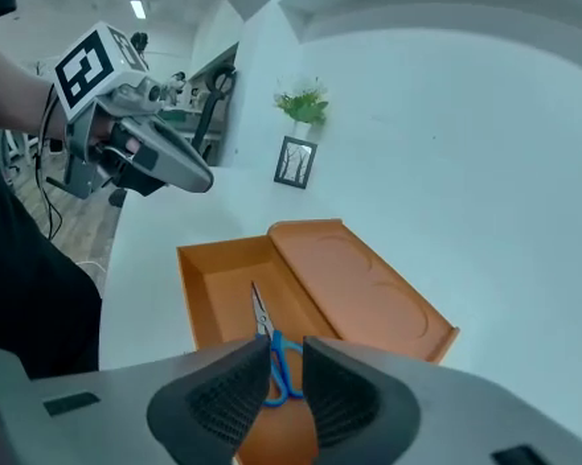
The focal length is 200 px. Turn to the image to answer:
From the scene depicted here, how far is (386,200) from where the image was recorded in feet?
1.934

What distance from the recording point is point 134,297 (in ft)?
0.785

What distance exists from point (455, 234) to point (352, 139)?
456 millimetres

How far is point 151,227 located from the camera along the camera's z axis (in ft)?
1.222

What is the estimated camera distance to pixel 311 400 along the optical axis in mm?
95

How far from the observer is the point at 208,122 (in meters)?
1.093

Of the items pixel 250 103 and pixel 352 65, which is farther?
pixel 250 103

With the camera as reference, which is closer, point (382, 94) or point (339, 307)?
point (339, 307)

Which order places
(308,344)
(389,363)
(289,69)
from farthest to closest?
(289,69)
(308,344)
(389,363)

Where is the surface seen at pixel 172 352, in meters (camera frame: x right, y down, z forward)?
(-0.146, 0.149, 0.202)

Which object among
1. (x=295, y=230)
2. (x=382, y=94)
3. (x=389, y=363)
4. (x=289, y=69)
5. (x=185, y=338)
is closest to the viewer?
(x=389, y=363)

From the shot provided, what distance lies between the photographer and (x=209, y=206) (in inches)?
19.99

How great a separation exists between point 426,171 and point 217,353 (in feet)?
2.017

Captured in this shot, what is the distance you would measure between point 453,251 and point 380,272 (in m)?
0.298

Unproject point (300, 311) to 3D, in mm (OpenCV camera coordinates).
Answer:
(16, 120, 292)

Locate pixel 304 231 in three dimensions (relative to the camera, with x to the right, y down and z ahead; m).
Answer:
(0.026, -0.001, 0.367)

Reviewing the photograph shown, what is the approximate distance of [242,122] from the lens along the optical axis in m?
1.039

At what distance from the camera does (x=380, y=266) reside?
0.332m

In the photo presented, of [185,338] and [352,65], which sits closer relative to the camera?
[185,338]

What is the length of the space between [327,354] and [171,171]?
18.5 centimetres

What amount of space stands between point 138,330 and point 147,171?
0.206 meters

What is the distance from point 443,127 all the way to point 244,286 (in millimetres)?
613

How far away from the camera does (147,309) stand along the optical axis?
234mm
